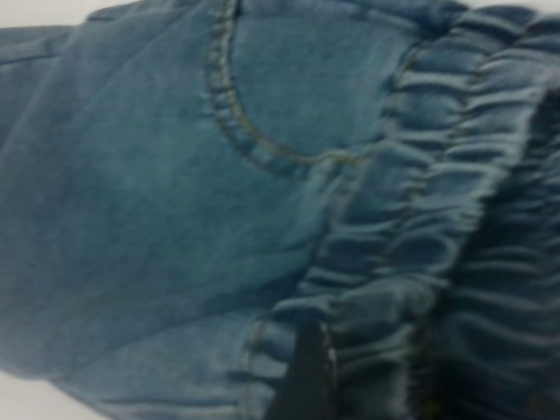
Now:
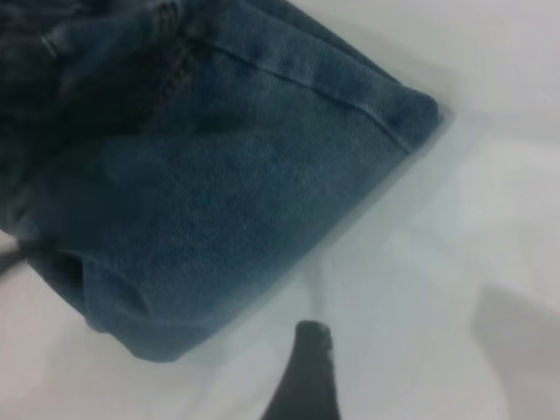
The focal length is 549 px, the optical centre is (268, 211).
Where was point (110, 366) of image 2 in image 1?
out of view
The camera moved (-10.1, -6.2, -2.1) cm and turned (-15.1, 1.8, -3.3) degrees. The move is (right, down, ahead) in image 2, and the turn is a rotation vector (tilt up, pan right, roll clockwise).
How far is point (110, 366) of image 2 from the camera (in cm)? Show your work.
In image 1: out of view, so can't triangulate
Depth ≈ 36.0 cm
